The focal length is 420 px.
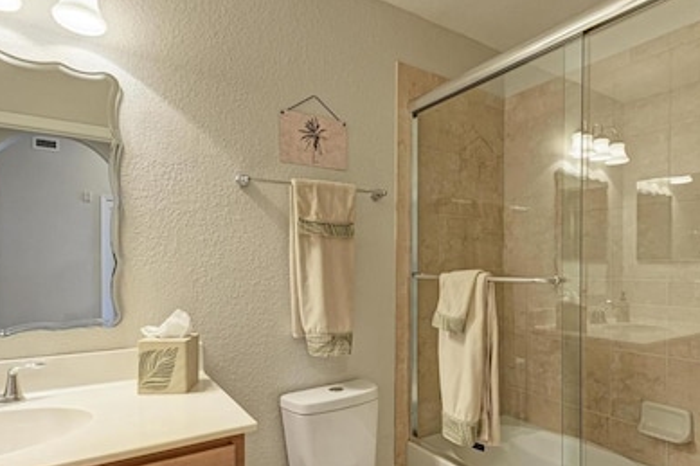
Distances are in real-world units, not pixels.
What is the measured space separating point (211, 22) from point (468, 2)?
3.65ft

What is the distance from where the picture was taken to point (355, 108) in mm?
1818

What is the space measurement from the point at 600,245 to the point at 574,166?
0.36m

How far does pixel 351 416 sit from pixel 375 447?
0.65 ft

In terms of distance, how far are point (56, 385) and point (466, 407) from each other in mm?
1391

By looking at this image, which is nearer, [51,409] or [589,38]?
[51,409]

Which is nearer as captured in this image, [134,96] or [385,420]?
[134,96]

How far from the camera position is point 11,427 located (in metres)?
0.98

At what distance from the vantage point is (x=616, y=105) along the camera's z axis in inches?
71.0

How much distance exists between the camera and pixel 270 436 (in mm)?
1501

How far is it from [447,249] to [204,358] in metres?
1.15

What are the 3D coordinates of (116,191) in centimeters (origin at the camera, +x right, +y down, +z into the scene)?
(-72, -12, 129)

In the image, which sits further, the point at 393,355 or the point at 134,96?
the point at 393,355

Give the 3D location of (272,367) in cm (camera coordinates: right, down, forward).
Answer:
(-29, 51, 153)

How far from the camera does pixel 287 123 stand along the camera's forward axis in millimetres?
1628

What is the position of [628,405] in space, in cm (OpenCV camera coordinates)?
(114, 72, 174)

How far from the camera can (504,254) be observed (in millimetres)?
2003

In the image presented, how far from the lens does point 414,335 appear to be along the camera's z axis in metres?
1.93

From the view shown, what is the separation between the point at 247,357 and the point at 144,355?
1.37 ft

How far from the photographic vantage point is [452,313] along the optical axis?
5.64 feet

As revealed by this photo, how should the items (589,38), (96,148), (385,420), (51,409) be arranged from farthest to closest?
(385,420), (589,38), (96,148), (51,409)

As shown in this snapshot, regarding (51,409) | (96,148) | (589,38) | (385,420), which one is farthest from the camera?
(385,420)

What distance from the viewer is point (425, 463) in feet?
5.85
